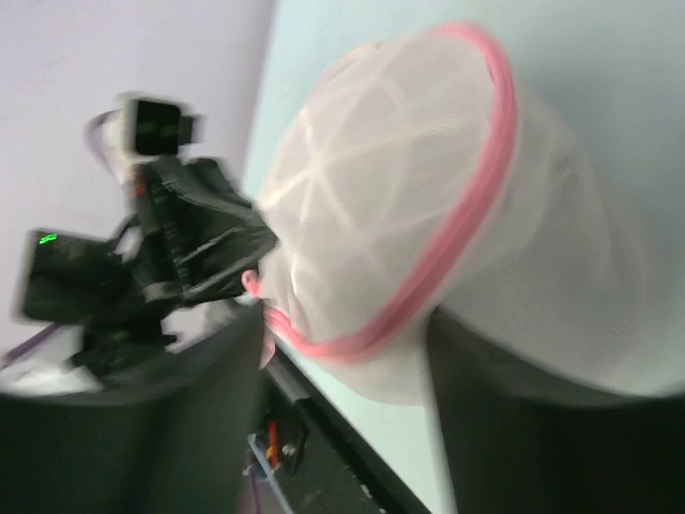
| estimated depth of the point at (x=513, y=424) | 63 millimeters |
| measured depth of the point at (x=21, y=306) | 305 millimeters |
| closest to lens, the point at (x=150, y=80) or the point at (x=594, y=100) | the point at (x=594, y=100) |
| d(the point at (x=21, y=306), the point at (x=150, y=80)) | 476 millimeters |
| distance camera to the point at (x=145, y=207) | 275 millimeters |
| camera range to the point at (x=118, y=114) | 309 millimeters |
